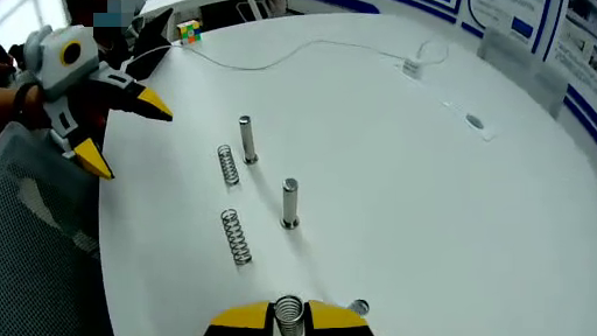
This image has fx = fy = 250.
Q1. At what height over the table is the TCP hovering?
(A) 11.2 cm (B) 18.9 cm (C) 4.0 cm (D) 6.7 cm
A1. D

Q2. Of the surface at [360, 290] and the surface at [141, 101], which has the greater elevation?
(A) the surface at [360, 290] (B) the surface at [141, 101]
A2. B

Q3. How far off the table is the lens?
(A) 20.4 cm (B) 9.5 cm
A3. A

